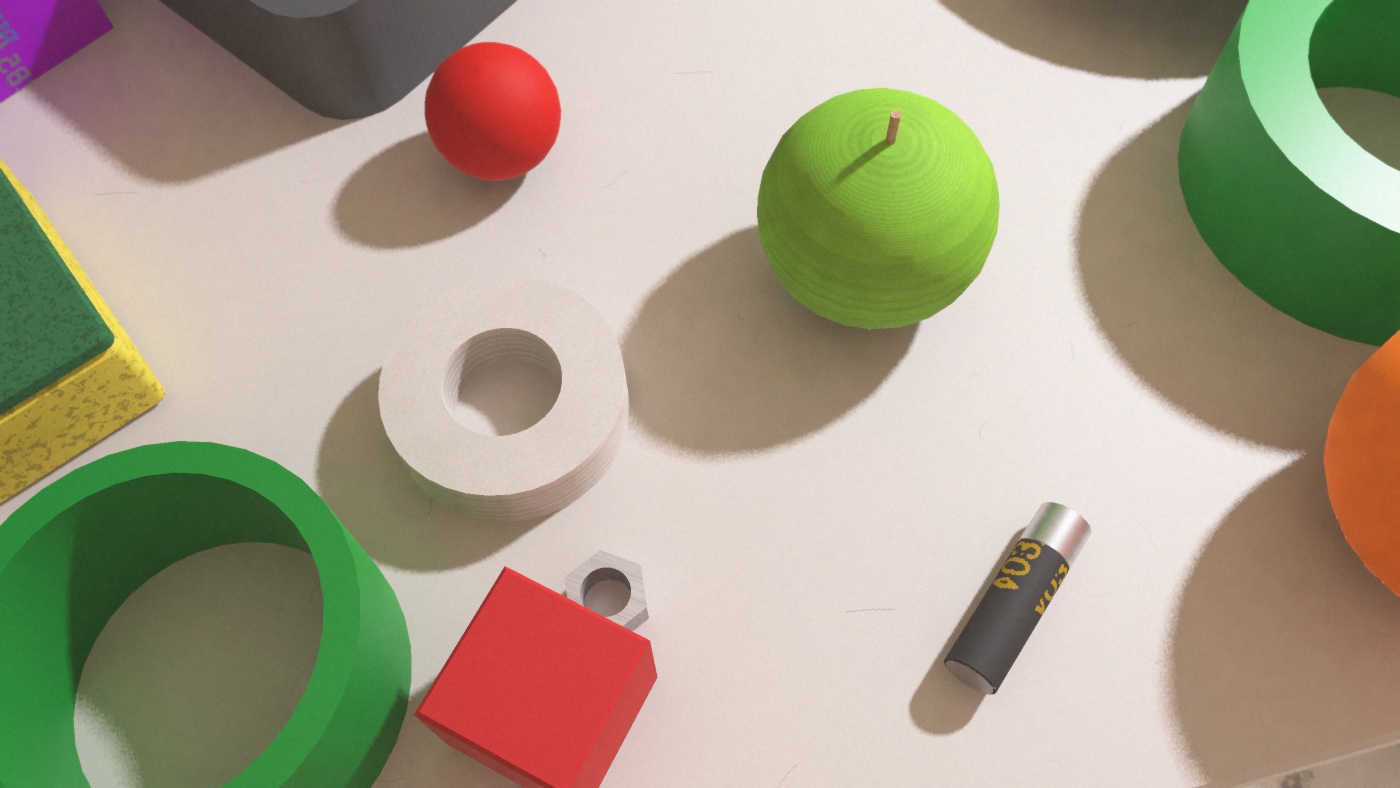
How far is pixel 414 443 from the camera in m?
0.31

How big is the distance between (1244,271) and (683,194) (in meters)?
0.16

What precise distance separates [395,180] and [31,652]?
166mm

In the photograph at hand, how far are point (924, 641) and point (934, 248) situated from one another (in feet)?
0.32

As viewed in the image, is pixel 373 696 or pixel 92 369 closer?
pixel 373 696

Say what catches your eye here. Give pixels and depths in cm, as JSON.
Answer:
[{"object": "ball", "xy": [492, 111], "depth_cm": 33.4}, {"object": "cube", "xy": [540, 687], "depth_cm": 26.1}]

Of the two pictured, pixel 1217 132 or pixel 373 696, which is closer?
pixel 373 696

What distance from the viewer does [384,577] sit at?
1.013ft

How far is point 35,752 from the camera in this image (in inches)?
10.69

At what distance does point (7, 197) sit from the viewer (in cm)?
32.0

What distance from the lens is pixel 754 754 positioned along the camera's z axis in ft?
0.95

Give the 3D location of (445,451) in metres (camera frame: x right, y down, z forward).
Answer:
(-0.065, 0.015, 0.306)

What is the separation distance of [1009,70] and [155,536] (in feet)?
0.94

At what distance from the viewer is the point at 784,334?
13.45 inches

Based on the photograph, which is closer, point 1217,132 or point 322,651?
point 322,651

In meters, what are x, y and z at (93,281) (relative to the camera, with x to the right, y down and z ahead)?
(-0.179, -0.033, 0.353)

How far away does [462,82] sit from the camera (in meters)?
0.34

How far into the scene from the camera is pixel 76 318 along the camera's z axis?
0.30 m
